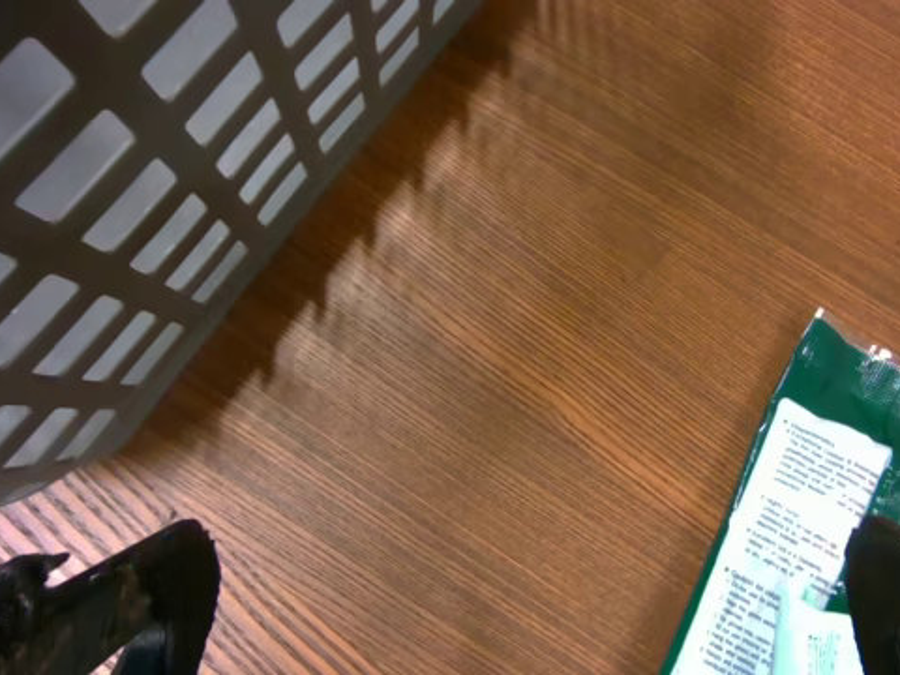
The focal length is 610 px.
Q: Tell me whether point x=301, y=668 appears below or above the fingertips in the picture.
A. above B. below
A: B
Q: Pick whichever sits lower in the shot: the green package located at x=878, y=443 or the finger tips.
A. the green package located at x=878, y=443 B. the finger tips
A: B
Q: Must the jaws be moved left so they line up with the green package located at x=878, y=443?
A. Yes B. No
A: B
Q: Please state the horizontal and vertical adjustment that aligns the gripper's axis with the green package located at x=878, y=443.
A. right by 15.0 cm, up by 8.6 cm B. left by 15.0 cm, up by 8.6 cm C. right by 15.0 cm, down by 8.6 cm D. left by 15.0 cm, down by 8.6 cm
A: C
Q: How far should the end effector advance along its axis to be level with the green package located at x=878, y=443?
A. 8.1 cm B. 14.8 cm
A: B
